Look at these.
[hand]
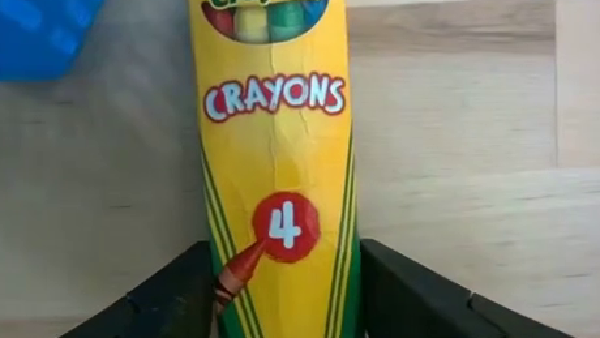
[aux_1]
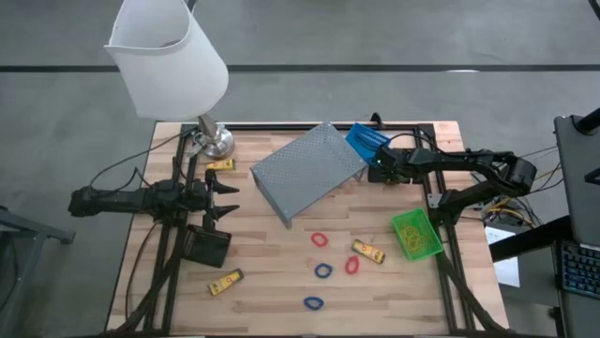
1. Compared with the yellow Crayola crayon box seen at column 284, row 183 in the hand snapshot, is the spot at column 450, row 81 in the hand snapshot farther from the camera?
Yes.
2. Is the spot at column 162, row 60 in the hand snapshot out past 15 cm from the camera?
No.
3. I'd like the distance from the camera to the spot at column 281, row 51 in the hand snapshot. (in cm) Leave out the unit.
8.8
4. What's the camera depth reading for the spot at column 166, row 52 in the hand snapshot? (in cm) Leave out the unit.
10.6
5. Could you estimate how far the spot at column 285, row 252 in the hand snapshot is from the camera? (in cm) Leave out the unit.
8.9
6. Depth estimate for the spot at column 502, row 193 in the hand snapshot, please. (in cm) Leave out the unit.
11.5
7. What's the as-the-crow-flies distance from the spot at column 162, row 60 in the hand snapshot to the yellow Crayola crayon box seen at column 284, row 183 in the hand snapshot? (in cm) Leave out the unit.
4.7
